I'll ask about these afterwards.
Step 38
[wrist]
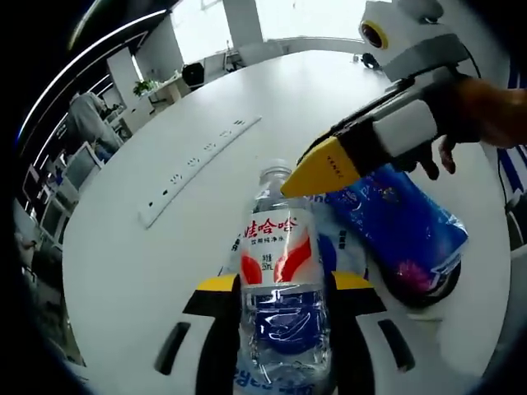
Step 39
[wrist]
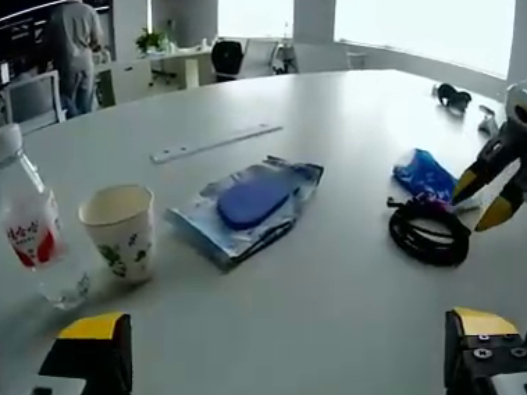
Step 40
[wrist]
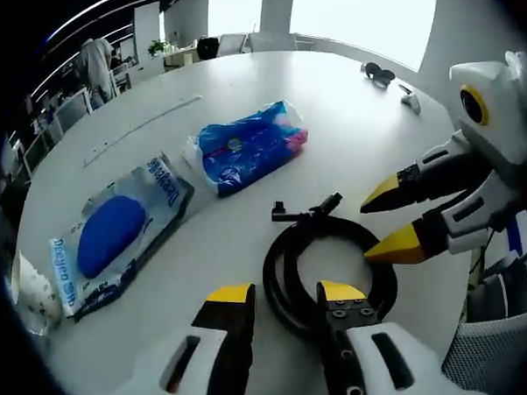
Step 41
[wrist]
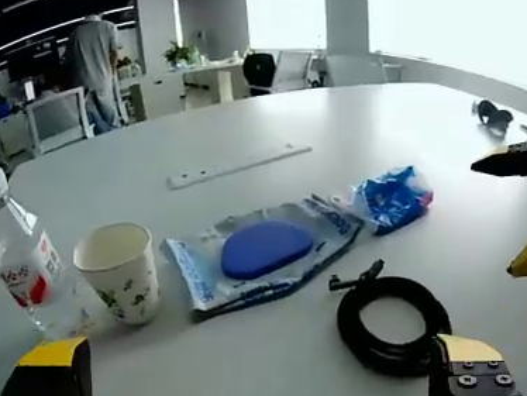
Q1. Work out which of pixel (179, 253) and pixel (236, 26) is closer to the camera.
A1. Pixel (179, 253).

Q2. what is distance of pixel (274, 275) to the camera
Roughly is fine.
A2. 30 cm.

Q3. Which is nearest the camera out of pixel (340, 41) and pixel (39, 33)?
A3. Pixel (340, 41).

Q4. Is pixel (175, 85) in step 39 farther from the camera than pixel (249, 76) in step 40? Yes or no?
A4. Yes.

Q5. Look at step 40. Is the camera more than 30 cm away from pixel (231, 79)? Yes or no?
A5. Yes.

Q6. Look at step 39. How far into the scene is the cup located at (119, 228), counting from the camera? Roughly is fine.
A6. 22 cm.

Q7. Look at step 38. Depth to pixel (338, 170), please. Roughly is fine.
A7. 9 cm.

